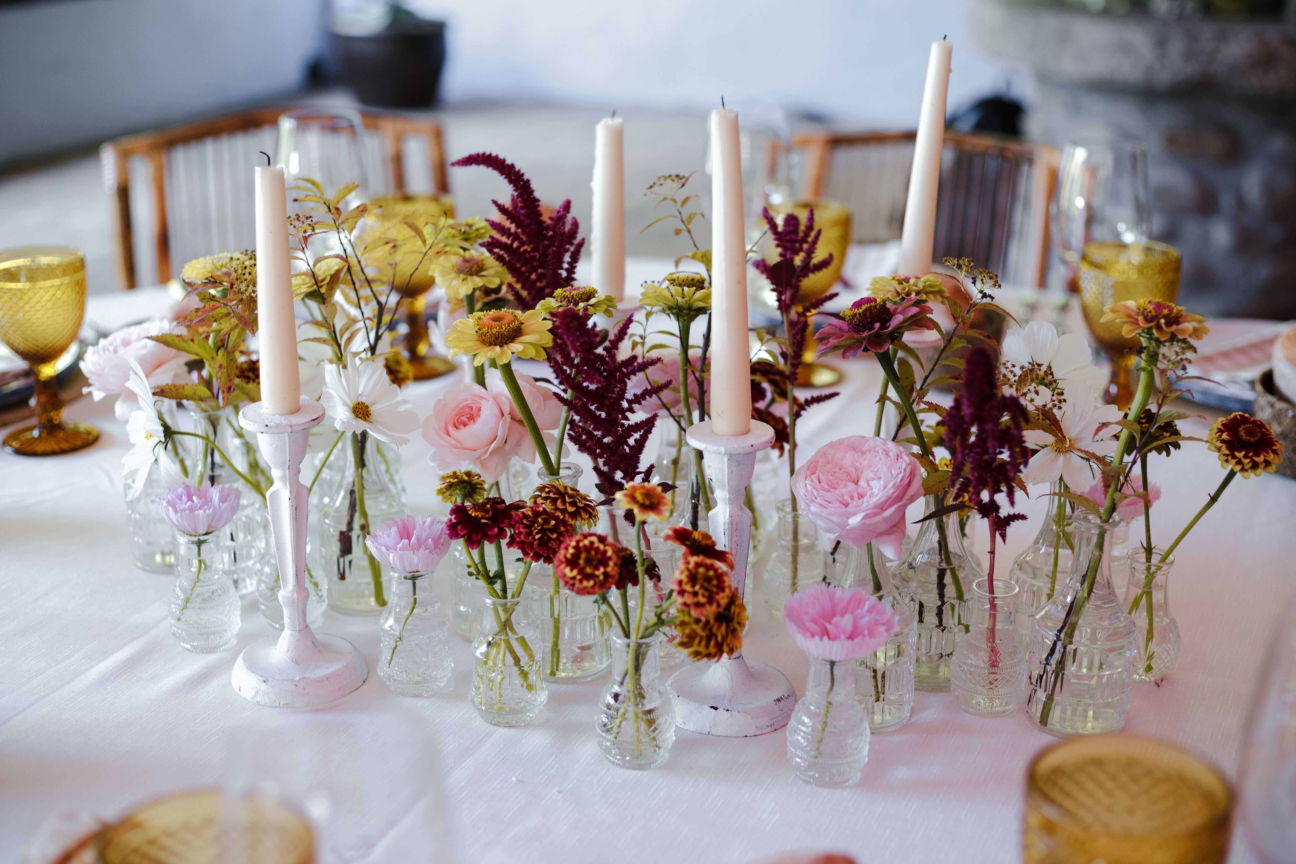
Tell me the width of the clear glass bud vase at (1084, 645) in the real world. Reply in plain English. Answer: About 2.4 inches across.
The white painted candlestick at (731, 676), the clear glass bud vase at (1084, 645): bigger? Reply in plain English. Answer: The bigger one is the white painted candlestick.
Estimate the physical length of the tall taper candle at (729, 282) from the picture. Reply in plain English. Answer: It's 7.1 inches long.
